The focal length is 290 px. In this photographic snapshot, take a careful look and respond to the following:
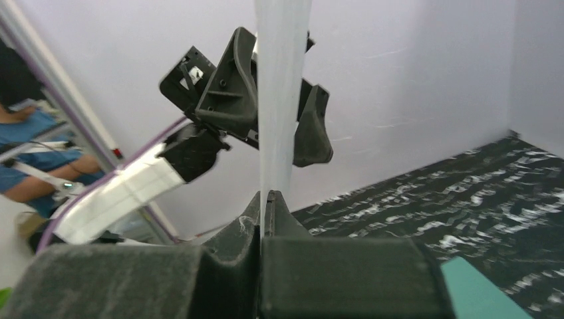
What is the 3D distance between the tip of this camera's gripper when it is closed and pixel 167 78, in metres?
0.26

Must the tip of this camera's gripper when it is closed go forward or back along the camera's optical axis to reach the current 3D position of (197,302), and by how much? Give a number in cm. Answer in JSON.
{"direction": "back", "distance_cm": 11.5}

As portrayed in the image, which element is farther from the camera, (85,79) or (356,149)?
(356,149)

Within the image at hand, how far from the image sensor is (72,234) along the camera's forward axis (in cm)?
39.2

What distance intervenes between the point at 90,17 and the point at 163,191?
0.44 metres

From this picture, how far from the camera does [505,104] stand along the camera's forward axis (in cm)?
79.1

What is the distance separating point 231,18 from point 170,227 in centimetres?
58.6

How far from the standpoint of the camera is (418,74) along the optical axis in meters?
0.72

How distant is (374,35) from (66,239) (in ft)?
2.30

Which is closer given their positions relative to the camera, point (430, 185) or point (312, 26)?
point (312, 26)

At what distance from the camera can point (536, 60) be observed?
67.0cm

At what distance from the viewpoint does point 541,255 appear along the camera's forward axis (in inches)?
19.67

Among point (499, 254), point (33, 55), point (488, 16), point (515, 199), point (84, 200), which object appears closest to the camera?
point (84, 200)

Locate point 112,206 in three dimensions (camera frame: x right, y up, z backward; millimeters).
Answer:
(-235, -60, -394)

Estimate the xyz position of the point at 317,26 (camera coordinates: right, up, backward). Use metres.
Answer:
(0.078, 0.303, -0.641)

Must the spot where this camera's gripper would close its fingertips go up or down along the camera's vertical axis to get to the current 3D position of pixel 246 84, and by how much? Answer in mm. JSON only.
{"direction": "up", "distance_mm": 89}

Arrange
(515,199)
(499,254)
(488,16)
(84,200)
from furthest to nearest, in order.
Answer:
1. (488,16)
2. (515,199)
3. (499,254)
4. (84,200)

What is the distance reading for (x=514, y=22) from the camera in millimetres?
688

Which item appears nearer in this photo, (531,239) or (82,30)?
(531,239)

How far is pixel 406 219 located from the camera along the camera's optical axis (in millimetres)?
663

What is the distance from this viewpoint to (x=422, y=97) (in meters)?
0.75

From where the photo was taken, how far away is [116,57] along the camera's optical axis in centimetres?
61.8

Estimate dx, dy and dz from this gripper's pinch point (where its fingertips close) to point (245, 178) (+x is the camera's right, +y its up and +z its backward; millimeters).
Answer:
(-94, -27, -657)

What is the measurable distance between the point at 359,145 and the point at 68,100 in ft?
2.33

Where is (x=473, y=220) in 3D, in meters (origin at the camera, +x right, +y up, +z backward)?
(0.404, -0.123, -0.603)

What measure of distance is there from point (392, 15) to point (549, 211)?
0.52 m

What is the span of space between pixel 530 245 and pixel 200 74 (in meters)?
0.63
